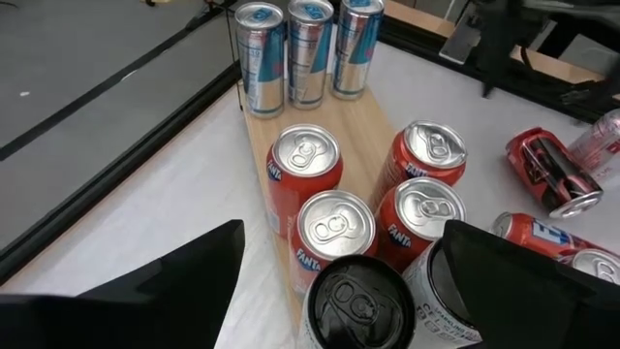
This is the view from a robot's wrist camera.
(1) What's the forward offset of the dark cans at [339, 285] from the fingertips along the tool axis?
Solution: Approximately 4 centimeters.
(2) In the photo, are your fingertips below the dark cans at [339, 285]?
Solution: No.
